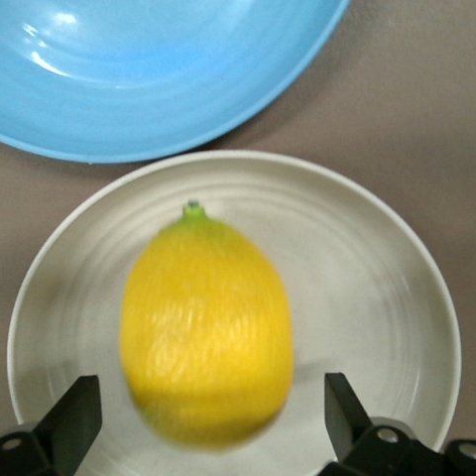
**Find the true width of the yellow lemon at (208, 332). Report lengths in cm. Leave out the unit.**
7.1

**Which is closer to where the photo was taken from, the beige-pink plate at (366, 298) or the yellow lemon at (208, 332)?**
yellow lemon

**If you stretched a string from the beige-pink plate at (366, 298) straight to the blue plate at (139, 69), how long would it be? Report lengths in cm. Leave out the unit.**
13.5

